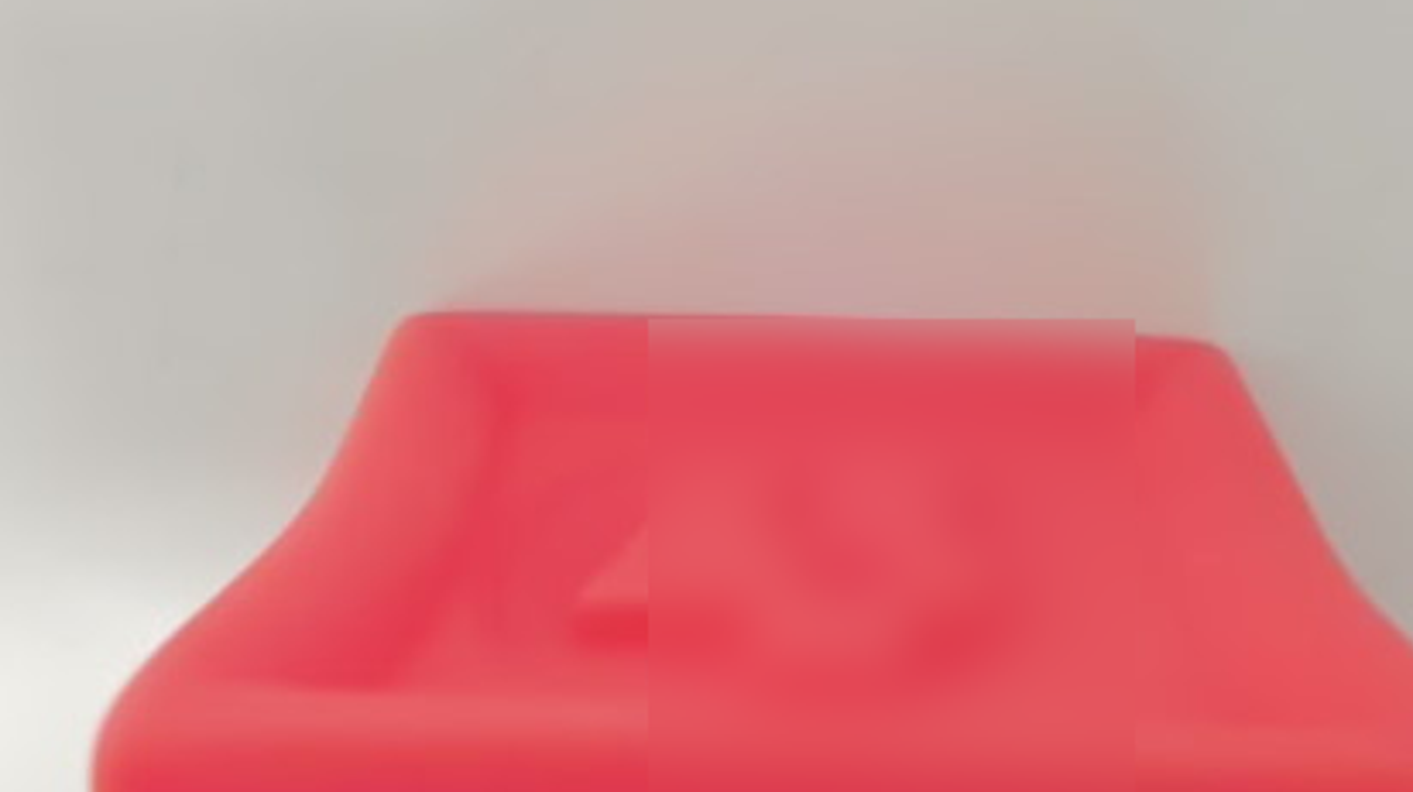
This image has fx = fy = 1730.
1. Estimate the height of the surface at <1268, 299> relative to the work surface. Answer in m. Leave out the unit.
0.000
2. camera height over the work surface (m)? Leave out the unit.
0.109
